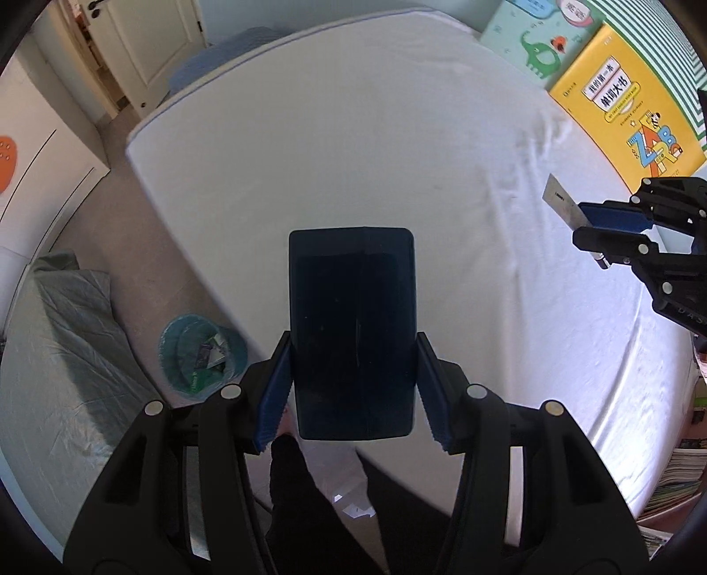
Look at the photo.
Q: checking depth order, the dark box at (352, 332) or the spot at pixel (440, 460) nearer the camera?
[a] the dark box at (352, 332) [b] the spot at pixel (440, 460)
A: [a]
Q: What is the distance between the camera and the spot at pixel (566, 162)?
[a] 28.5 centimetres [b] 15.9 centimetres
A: [a]
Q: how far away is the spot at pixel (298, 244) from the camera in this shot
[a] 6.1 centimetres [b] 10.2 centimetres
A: [b]
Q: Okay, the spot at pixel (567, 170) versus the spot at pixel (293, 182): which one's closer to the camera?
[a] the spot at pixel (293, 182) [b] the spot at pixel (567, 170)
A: [a]
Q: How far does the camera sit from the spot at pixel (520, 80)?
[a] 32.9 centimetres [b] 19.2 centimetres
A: [a]
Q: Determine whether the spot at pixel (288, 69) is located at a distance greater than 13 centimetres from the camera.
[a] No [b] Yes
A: [b]
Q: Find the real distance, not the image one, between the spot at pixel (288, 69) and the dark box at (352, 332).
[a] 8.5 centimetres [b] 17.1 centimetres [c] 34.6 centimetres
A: [c]
